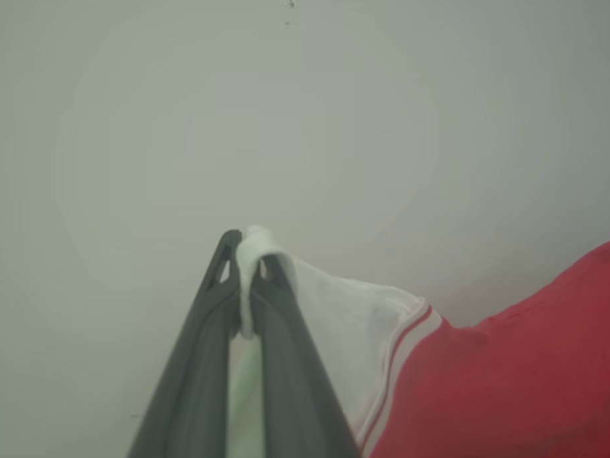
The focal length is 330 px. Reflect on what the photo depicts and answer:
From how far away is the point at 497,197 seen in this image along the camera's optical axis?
362 mm

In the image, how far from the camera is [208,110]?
27.6 cm

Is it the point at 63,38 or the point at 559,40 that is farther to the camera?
the point at 559,40

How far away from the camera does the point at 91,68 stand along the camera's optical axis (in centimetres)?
24.5

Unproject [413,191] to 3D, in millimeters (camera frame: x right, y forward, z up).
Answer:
(105, 337, 37)

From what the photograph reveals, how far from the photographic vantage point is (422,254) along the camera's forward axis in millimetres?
349

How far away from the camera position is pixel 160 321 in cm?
29.4

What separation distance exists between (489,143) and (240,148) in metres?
0.252

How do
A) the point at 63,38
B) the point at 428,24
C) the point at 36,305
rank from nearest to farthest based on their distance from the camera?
the point at 63,38 → the point at 36,305 → the point at 428,24

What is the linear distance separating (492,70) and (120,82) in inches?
14.12

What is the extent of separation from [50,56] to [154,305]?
0.771 ft

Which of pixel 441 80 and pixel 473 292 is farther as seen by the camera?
pixel 473 292

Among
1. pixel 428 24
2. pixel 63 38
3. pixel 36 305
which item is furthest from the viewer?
pixel 428 24

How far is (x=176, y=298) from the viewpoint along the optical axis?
0.964ft

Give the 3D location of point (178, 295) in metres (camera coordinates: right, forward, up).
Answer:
(-0.118, 0.294, -0.063)

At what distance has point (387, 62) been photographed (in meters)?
0.315

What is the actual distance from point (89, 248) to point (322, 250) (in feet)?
0.706

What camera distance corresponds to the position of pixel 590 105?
0.379m

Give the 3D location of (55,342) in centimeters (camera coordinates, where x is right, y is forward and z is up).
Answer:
(-23.2, 27.3, -10.8)

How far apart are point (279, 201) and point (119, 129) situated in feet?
0.509

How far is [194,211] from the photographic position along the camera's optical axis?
0.938 ft

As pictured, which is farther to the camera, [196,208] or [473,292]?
[473,292]

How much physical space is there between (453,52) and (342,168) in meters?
0.161
